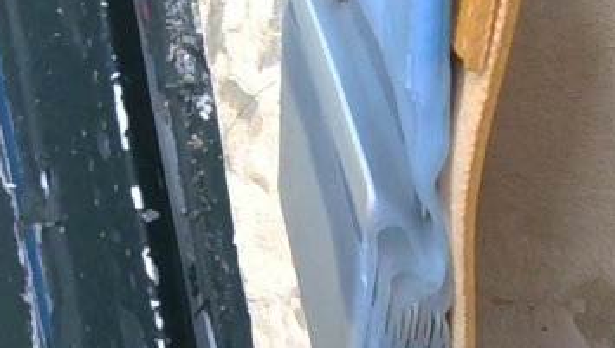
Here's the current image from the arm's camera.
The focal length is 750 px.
Next: depth of the point at (x=168, y=298) minus depth of the point at (x=614, y=35). In inches, please. Round it. Answer in JSON. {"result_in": 4}
Next: depth of the point at (x=14, y=227) minus depth of the point at (x=234, y=21). In inches, please. Round it. Answer in JSON. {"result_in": 3}
Next: depth of the point at (x=106, y=54) minus depth of the point at (x=297, y=170). In inches, please. Round it. Answer in JSON. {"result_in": 4}
Camera distance of the point at (x=118, y=340) (inches)? Round it. Answer in JSON. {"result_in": 10}
The point at (x=106, y=54) is how far from the point at (x=168, y=298) (inches)? Round it. Answer in JSON. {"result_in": 3}
